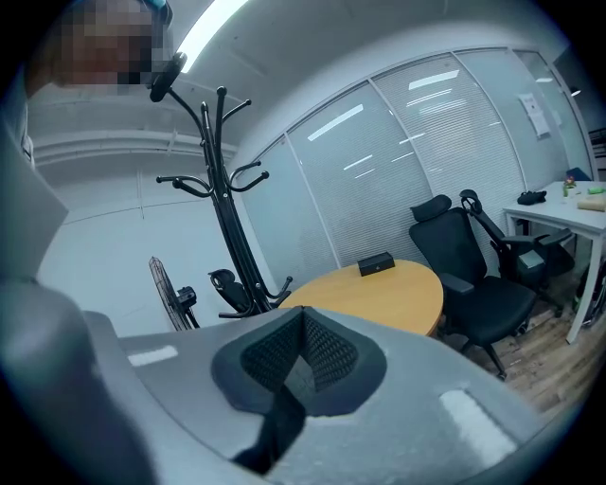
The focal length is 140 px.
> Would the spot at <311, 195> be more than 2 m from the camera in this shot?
no
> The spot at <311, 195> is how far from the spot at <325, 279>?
0.87 m
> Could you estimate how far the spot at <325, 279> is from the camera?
1.15 m
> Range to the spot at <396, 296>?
0.57 m
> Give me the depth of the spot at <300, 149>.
1.42 m
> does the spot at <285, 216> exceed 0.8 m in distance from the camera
yes
